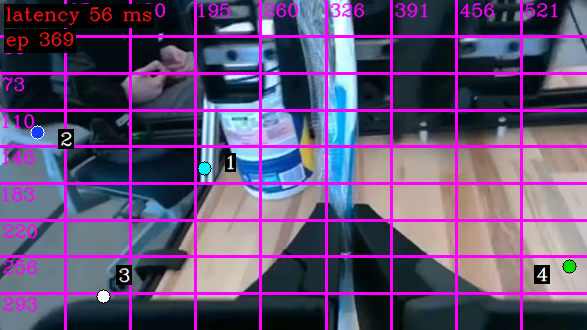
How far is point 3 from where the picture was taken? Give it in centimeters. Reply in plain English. The camera is 156.1 centimeters from point 3.
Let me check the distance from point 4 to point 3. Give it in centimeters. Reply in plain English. About 161.8 centimeters.
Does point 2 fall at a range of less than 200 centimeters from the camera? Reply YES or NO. YES.
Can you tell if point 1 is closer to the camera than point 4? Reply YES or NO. NO.
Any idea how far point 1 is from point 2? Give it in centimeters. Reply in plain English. Roughly 71.5 centimeters.
